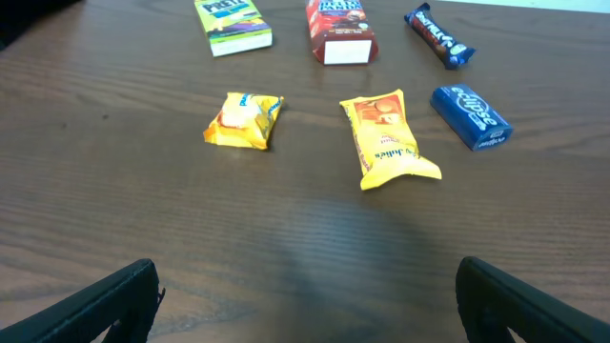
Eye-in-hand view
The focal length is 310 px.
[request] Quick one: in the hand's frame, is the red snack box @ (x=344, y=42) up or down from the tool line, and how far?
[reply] up: 5.7 cm
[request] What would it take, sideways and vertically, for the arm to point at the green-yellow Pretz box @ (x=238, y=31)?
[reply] left: 8.0 cm / up: 6.9 cm
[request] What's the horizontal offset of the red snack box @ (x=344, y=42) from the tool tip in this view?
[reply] right: 4.7 cm
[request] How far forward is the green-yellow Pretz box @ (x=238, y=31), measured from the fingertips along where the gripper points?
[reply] 34.2 cm
